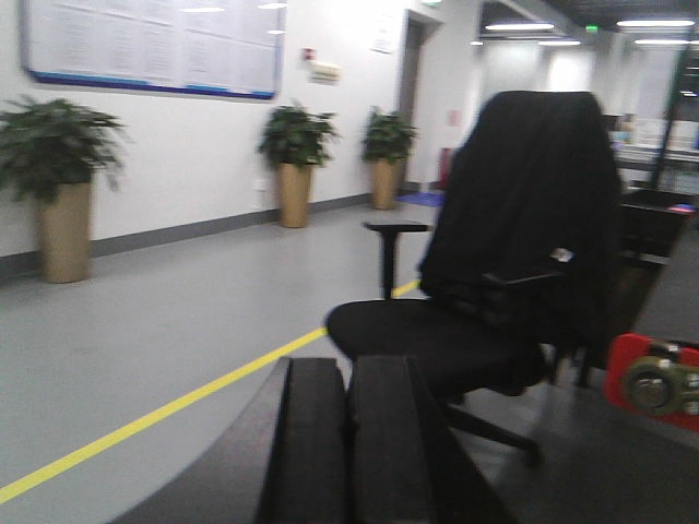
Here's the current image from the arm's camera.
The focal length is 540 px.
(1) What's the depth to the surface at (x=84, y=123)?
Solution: It's 2.7 m away.
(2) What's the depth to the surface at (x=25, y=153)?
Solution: It's 2.5 m away.
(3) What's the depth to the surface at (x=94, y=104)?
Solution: It's 3.2 m away.
